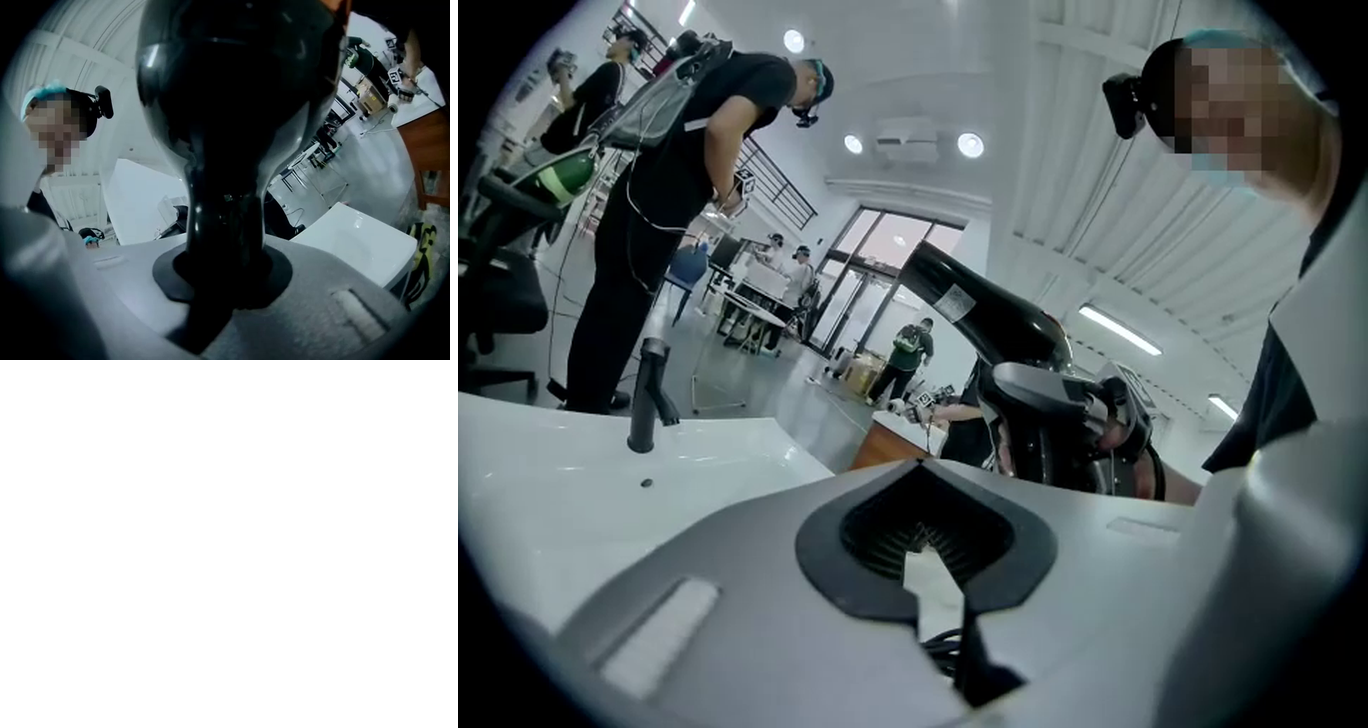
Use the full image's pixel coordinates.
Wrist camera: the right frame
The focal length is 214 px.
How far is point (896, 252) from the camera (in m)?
4.684
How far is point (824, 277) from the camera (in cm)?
488.8
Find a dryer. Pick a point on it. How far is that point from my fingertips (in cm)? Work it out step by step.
Where the fingertips would meet: pixel (930, 455), depth ~ 11.0 cm
Dryer: pixel (984, 320), depth ~ 19.3 cm
Forward = object depth - fingertip depth = 19.3 - 11.0 = 8.3 cm
Right of the fingertips ~ 5.6 cm
Down from the fingertips ~ -8.7 cm
Total distance = sqrt(forward**2 + right**2 + down**2) = sqrt(8.3**2 + 5.6**2 + (-8.7)**2) = 13.3 cm
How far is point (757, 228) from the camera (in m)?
3.791
